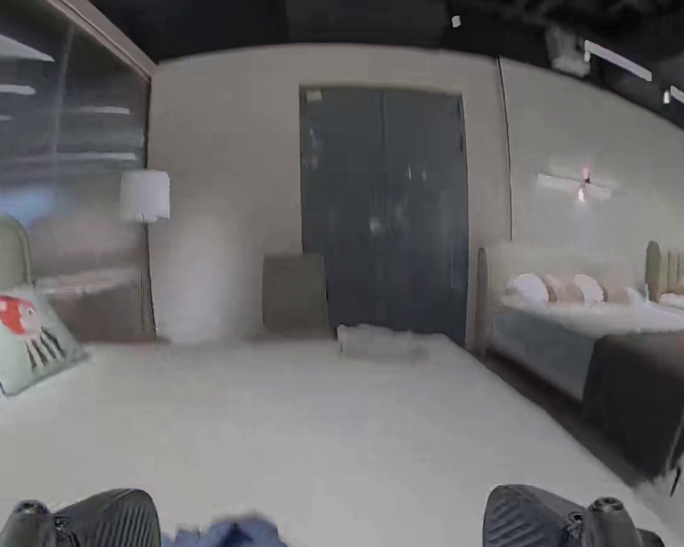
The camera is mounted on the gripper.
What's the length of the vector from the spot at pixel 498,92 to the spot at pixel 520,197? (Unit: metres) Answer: 1.072 metres
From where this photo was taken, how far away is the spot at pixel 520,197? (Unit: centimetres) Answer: 296.2 centimetres
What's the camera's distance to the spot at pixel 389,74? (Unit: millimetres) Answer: 2849 millimetres
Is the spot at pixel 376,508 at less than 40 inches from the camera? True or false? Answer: true
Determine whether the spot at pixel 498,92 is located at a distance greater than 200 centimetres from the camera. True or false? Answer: true
